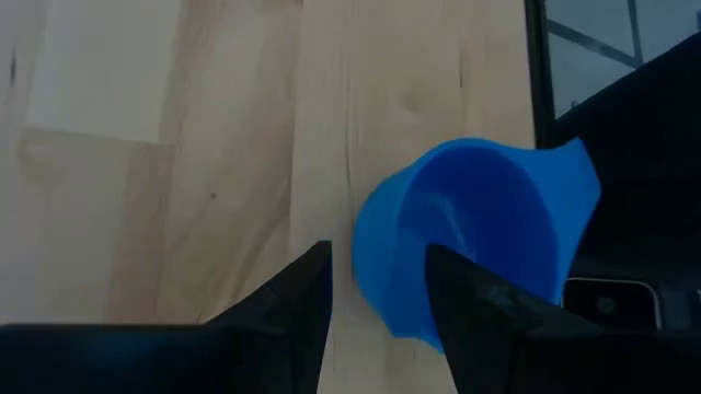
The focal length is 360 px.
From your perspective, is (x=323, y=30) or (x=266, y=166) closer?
(x=266, y=166)

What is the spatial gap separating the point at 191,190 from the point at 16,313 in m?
0.063

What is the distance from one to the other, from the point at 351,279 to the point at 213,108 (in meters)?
0.091

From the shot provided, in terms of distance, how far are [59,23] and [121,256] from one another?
8.7cm

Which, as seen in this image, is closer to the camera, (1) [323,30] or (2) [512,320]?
(2) [512,320]

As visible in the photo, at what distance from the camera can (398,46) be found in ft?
0.604

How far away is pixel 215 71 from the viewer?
14.5 centimetres

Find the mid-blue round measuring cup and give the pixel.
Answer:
(467,246)

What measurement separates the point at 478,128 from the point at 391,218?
106mm

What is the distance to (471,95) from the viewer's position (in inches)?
7.84

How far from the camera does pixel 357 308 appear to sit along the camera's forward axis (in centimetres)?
15.3

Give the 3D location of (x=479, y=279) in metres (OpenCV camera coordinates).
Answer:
(0.028, 0.018, 0.079)

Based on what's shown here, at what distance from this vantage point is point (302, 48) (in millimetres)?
162

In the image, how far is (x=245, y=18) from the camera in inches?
6.06

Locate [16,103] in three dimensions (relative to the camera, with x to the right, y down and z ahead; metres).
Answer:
(-0.112, -0.032, 0.117)

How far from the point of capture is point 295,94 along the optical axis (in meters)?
0.157

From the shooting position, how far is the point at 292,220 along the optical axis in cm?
14.8
